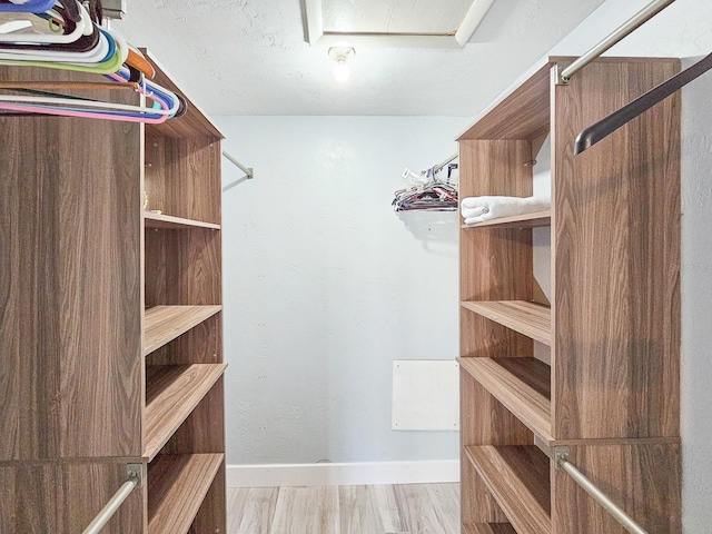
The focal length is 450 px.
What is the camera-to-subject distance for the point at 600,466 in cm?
111

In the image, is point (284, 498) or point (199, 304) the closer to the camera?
point (199, 304)

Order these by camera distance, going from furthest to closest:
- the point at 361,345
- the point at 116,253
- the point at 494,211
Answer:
1. the point at 361,345
2. the point at 494,211
3. the point at 116,253

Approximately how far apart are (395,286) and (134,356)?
1772mm

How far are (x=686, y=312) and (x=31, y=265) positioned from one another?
154cm

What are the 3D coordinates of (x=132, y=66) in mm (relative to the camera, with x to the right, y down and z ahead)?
(-326, -294, 652)

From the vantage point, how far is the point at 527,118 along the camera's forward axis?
1609mm

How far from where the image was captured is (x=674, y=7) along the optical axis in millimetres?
1122

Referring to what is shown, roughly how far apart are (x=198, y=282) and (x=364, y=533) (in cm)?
148

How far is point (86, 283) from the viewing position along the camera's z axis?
102 cm

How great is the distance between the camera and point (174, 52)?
1.79m

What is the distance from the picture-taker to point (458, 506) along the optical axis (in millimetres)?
2434

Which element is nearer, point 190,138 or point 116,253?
point 116,253

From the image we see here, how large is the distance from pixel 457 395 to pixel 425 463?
1.48 feet

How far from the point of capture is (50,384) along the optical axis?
1021 mm

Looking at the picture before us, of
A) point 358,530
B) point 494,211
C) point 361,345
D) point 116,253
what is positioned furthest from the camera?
point 361,345

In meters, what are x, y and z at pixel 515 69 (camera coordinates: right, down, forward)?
(0.70, -0.86, 1.95)

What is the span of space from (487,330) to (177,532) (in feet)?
4.48

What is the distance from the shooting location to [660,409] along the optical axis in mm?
1103

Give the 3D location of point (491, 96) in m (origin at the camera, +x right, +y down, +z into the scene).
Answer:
(0.70, -0.88, 2.30)

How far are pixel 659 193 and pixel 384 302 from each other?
1.70 meters

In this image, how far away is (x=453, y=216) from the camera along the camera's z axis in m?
2.64

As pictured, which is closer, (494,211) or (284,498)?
(494,211)
